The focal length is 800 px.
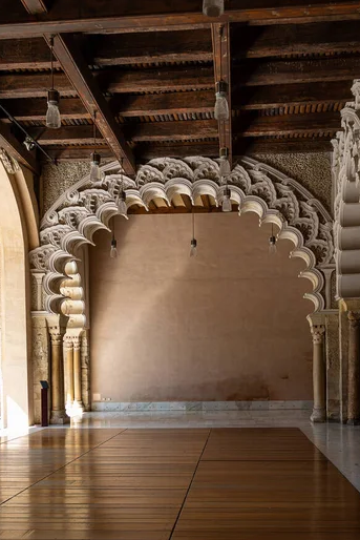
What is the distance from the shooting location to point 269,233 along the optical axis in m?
15.3

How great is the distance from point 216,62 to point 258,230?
8394 mm

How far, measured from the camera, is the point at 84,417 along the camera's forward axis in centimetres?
1294

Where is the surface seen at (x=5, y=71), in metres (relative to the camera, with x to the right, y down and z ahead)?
(-1.83, -2.07, 8.38)

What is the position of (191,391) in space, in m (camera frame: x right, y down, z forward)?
(0.22, 2.31, 15.21)

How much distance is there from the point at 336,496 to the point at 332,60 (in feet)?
14.7

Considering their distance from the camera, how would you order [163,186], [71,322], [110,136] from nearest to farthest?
[110,136]
[163,186]
[71,322]

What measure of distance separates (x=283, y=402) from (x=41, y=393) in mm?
5478

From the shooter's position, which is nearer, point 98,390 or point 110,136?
point 110,136

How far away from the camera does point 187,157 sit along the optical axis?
1123 cm

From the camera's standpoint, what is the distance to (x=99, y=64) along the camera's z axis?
763cm

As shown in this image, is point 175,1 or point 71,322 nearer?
point 175,1

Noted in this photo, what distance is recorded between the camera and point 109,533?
428 cm

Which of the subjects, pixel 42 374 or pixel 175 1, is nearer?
pixel 175 1

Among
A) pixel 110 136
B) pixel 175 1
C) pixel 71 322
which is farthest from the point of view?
pixel 71 322

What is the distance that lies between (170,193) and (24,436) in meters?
3.97

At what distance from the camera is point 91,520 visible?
461 cm

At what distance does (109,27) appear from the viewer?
592cm

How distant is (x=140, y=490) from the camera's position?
5.62 metres

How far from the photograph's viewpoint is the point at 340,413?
1085cm

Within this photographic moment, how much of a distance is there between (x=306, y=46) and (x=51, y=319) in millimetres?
5788

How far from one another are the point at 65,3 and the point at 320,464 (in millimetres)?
4174

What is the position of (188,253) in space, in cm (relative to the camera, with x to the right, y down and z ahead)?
(16, -31, 1534)
